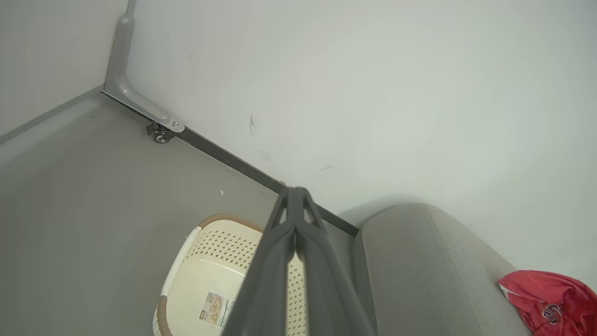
> Please tell me the depth of the point at (202, 300) as seen from the camera. Reply in plain English.
The distance from the camera to the point at (202, 300) is 43.2 cm.
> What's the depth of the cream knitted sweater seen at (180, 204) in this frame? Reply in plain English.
I'd need a view that shows the cream knitted sweater, and this one doesn't.
> Now find how far the point at (244, 144) is from the seat seen at (419, 270). Reply in plain English.
Measured point to point, the seat seen at (419, 270) and the point at (244, 144) are 54.9 cm apart.
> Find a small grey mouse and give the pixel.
I can't spot any small grey mouse.
> Estimate the distance from the camera to the basket seen at (209, 275). Reply in plain English.
Measured from the camera, the basket seen at (209, 275) is 46.7 cm away.
